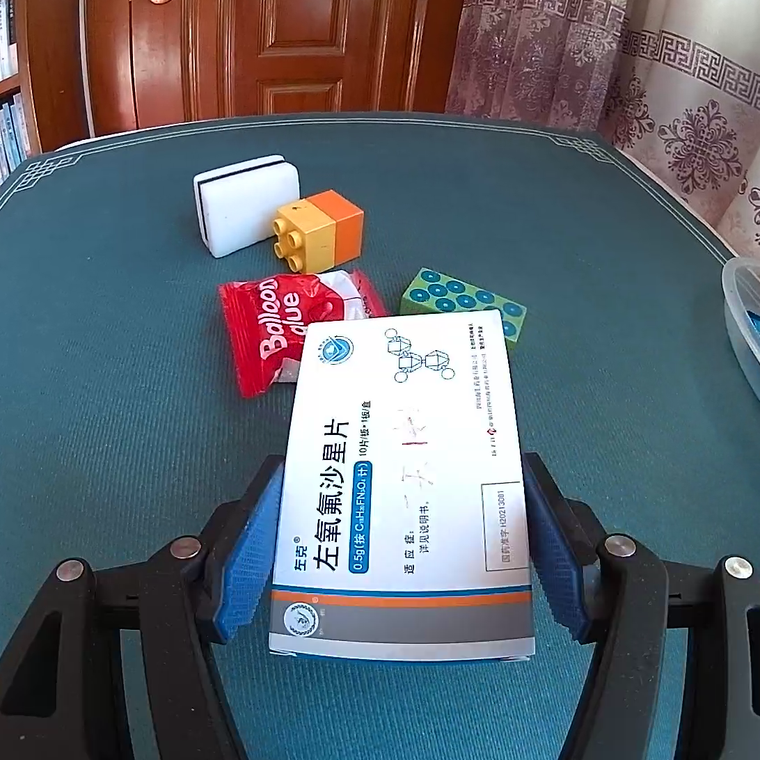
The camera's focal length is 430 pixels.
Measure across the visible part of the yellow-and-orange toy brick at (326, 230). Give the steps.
Physical size ≈ 5.2 cm
Edges: (274, 246), (363, 220)
Size in the image = √((363 − 274)² + (246 − 220)²) = 93 px
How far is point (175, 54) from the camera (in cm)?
65.2
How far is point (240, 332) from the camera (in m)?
0.168
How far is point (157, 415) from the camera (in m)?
0.162
